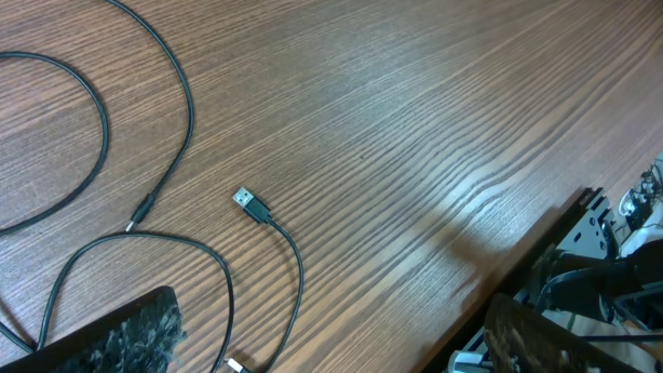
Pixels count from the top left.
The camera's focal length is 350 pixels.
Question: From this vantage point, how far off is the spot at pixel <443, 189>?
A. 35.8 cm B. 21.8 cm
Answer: A. 35.8 cm

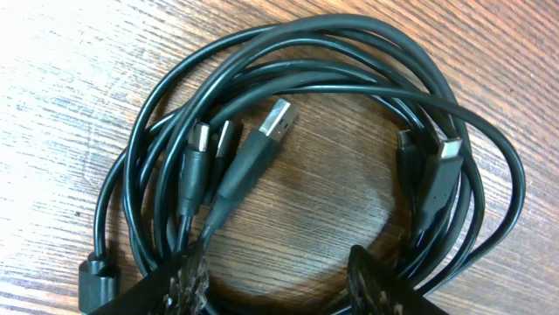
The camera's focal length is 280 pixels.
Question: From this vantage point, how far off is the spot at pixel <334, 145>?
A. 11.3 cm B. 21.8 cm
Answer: A. 11.3 cm

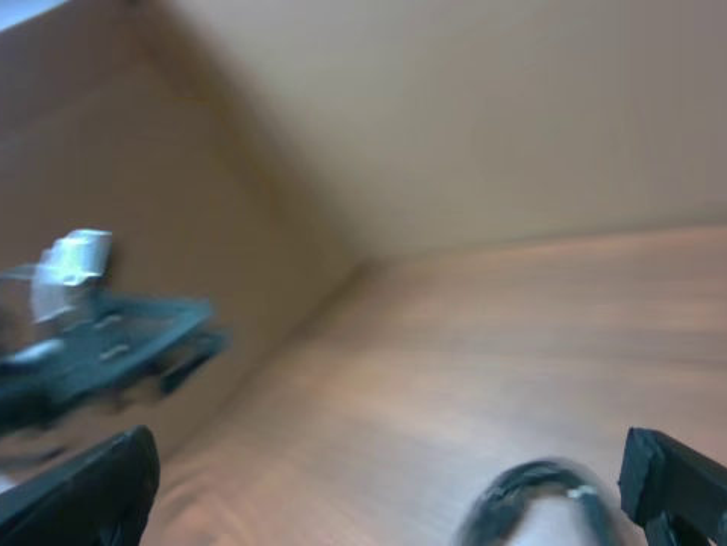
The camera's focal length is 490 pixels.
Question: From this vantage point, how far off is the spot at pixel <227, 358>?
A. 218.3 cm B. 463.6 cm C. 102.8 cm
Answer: C. 102.8 cm

